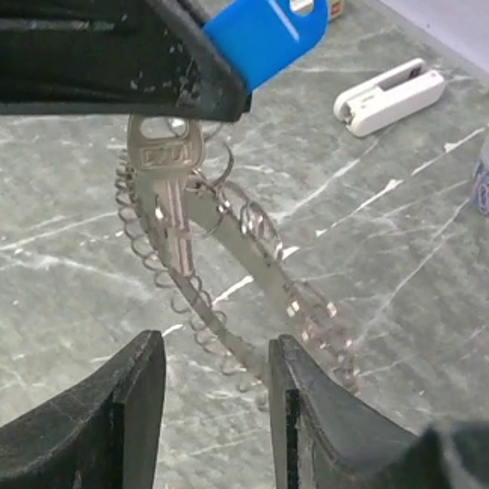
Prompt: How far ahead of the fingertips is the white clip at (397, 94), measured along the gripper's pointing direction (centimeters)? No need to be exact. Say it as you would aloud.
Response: thirty-eight centimetres

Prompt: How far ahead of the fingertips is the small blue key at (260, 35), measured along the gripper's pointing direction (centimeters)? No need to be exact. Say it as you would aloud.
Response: seven centimetres

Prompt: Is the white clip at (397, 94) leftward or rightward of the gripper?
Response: right

